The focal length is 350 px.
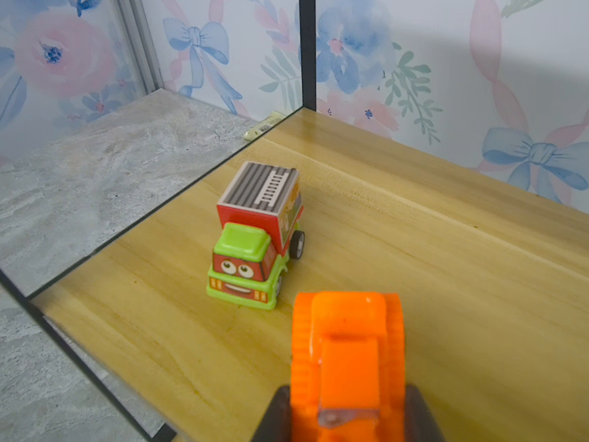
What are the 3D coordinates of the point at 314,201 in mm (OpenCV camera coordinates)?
(12, -11, 200)

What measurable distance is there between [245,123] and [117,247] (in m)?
0.454

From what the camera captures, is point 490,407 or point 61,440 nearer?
point 490,407

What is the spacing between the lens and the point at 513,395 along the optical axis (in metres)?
0.121

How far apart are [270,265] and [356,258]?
0.048 m

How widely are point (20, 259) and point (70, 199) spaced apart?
3.55 inches

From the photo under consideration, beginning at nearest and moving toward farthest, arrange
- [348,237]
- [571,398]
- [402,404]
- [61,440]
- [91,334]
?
[402,404] < [571,398] < [91,334] < [348,237] < [61,440]

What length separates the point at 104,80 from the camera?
26.38 inches

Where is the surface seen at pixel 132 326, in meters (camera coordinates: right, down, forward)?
(-0.063, 0.039, 0.152)

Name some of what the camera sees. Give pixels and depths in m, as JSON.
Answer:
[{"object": "orange car", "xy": [348, 354], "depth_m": 0.073}, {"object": "red-green car", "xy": [255, 242], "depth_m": 0.139}]

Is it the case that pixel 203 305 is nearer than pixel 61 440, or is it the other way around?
pixel 203 305

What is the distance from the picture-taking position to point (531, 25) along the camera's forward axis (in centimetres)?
33.5

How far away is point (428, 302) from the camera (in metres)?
0.150

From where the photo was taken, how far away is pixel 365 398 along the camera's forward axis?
0.070 meters

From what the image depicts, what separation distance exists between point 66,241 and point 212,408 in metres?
0.382

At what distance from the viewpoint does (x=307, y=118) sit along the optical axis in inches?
10.39

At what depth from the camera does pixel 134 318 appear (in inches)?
6.06

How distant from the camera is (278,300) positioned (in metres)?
0.156
